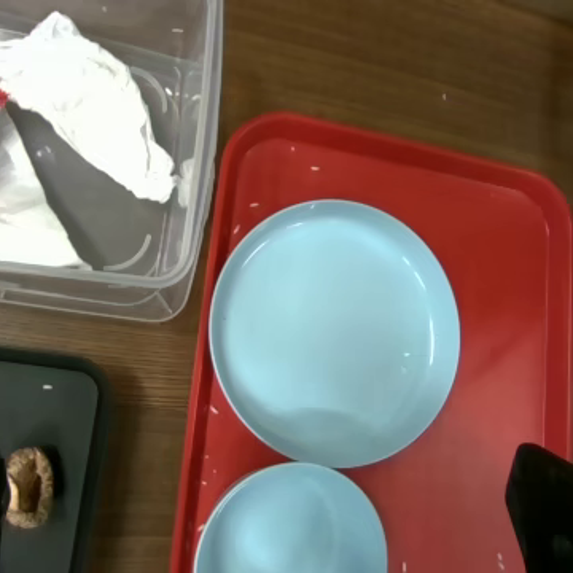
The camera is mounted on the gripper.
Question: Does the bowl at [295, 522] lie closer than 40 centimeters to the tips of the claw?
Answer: Yes

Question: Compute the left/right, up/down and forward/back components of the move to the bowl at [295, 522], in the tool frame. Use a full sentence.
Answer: The gripper should go 22 millimeters to the right, 219 millimeters down and 168 millimeters forward.

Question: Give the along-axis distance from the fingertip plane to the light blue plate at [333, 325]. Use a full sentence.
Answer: Measured along the approach axis, the fingertips are short of the light blue plate at [333, 325] by 254 millimeters.

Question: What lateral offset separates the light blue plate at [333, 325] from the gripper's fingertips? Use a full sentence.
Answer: Compared with the fingertips, the light blue plate at [333, 325] sits off to the side by 52 millimeters to the right.

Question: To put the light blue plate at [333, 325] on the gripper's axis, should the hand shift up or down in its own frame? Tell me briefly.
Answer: Move the gripper down.

